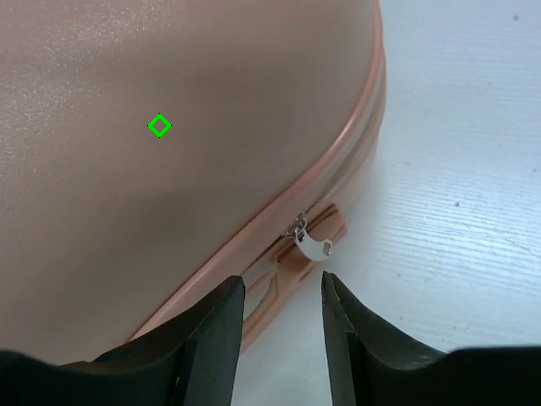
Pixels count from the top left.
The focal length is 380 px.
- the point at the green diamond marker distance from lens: 0.13 m
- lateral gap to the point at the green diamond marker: 0.04 m to the left
